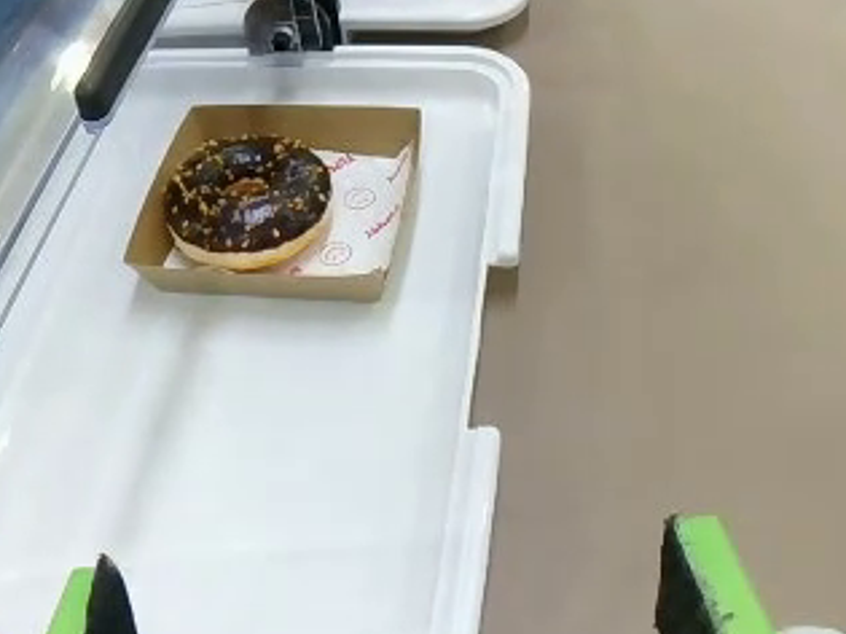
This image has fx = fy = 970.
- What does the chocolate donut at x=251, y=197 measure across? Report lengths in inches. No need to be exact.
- Maybe 4 inches.
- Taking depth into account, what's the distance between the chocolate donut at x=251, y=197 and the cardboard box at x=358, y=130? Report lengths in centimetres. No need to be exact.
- Around 8 centimetres.
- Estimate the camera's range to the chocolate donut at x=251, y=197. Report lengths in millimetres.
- Maybe 525 millimetres.
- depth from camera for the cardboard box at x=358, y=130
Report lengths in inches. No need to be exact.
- 22 inches from the camera.
